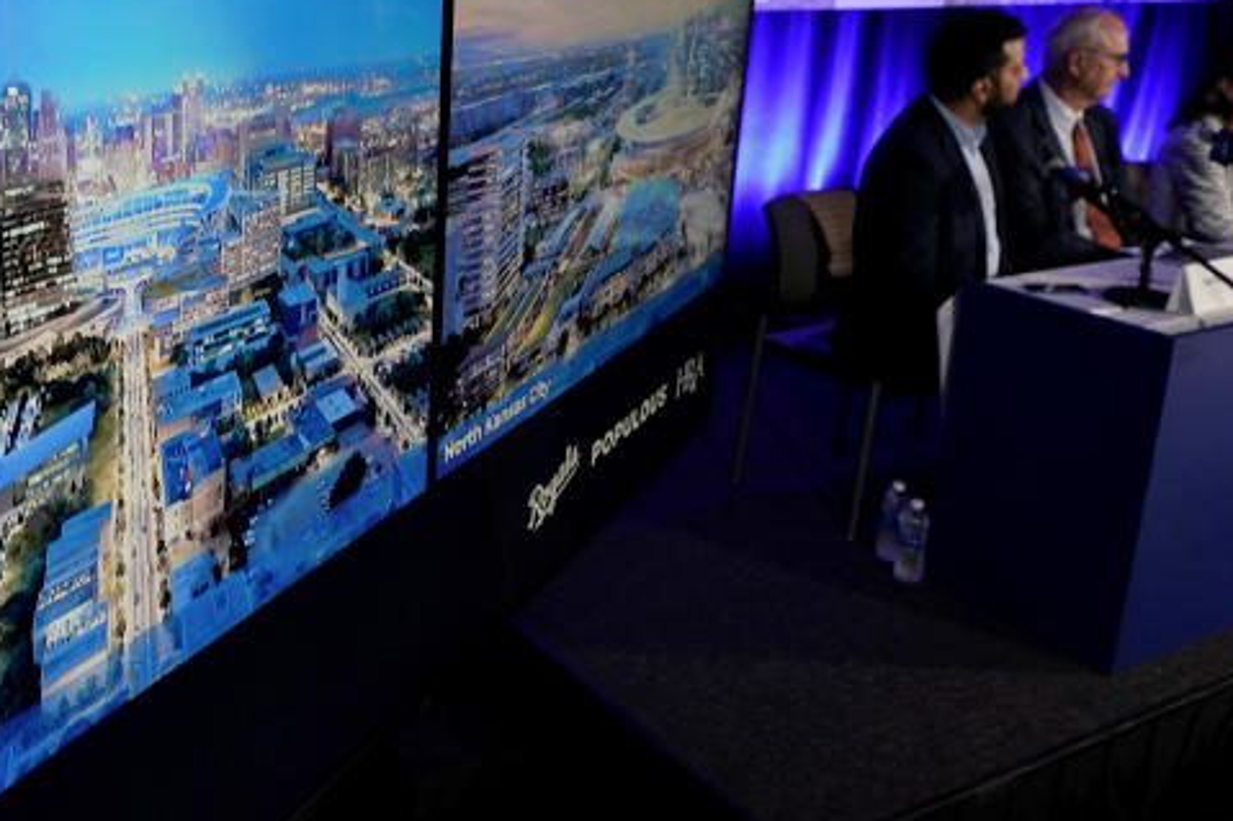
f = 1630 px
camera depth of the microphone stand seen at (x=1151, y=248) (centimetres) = 313
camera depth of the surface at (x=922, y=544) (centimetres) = 354
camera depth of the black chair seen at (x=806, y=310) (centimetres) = 436
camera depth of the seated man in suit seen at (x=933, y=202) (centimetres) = 360
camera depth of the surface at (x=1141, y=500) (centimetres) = 303
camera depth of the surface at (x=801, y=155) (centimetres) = 615
